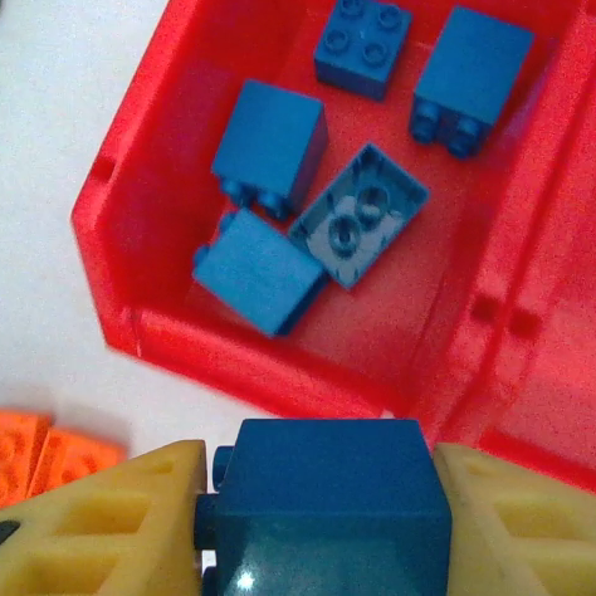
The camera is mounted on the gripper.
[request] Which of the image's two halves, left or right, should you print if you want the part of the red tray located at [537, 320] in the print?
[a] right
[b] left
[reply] [a] right
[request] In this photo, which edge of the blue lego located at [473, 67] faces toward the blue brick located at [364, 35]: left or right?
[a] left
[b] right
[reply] [a] left
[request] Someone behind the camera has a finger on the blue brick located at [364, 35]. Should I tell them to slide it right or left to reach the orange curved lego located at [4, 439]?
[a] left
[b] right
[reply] [a] left
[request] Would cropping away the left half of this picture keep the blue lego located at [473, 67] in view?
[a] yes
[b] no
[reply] [a] yes
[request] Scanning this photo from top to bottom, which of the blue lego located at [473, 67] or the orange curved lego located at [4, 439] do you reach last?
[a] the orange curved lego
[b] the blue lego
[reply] [a] the orange curved lego
